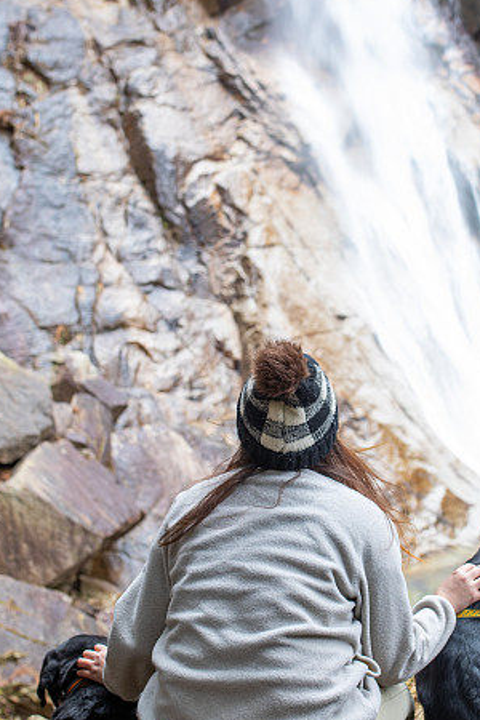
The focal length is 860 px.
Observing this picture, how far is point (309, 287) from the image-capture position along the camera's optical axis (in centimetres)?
787

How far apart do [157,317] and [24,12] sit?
3.78m

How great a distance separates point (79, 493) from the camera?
215 inches

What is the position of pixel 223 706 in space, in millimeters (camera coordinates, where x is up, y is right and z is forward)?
(-815, -37, 2039)

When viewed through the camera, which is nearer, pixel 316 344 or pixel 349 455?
pixel 349 455

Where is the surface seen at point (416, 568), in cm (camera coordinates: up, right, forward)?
(-153, 130, 622)

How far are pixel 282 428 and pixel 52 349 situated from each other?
16.1ft

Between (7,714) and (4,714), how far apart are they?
0.01 metres

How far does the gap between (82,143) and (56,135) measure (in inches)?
9.5

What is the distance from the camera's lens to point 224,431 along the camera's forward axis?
22.5ft

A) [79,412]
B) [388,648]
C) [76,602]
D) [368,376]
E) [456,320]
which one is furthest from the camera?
[456,320]

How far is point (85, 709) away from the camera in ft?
8.36

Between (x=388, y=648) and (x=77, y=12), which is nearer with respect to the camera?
(x=388, y=648)

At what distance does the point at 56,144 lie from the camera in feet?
26.8

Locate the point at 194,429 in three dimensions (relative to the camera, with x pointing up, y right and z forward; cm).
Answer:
(-54, -35, 674)

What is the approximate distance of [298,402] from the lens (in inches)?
84.2

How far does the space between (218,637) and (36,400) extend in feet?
13.6

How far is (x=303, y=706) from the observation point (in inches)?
79.2

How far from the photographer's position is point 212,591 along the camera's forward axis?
6.84 feet

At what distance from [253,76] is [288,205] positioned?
6.35 feet

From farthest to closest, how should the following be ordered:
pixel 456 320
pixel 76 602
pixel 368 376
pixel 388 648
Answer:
pixel 456 320
pixel 368 376
pixel 76 602
pixel 388 648

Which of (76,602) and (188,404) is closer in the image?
(76,602)

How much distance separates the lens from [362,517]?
7.01 feet
